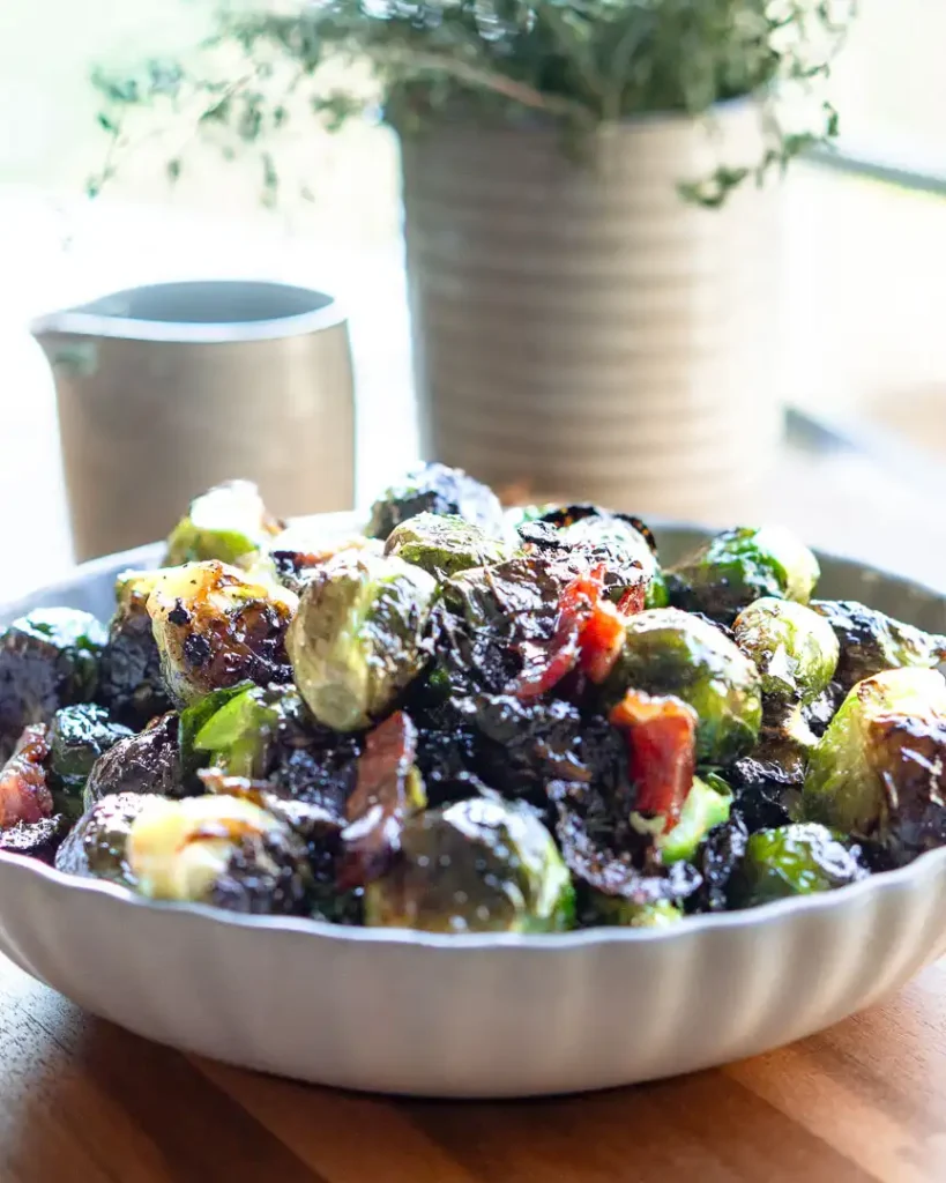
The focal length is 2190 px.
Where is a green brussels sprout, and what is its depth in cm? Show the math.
Pixel: (474, 873)
Endpoints: (366, 887), (565, 869)
Span in pixels = √((565 - 366)² + (887 - 869)²) = 200 px
Actual span ≈ 3.6 cm
Distance = focal length × actual span / span in pixels = 2190 × 3.6 / 200 = 39.4 cm
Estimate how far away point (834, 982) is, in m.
0.40
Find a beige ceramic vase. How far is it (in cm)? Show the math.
Pixel: (597, 311)
Endpoints: (466, 127), (736, 513)
Span in pixels = √((736 - 466)² + (513 - 127)²) = 471 px
Actual span ≈ 14.7 cm
Distance = focal length × actual span / span in pixels = 2190 × 14.7 / 471 = 68.4 cm
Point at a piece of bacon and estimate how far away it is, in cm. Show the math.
Pixel: (658, 750)
Endpoints: (649, 694), (670, 825)
Span in pixels = √((670 - 649)² + (825 - 694)²) = 133 px
Actual span ≈ 2.5 cm
Distance = focal length × actual span / span in pixels = 2190 × 2.5 / 133 = 41.2 cm
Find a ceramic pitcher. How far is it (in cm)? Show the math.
Pixel: (199, 403)
Endpoints: (61, 428), (350, 378)
Span in pixels = √((350 - 61)² + (428 - 378)²) = 293 px
Actual span ≈ 8.2 cm
Distance = focal length × actual span / span in pixels = 2190 × 8.2 / 293 = 61.3 cm
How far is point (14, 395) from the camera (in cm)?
90.7
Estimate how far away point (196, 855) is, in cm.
39.9
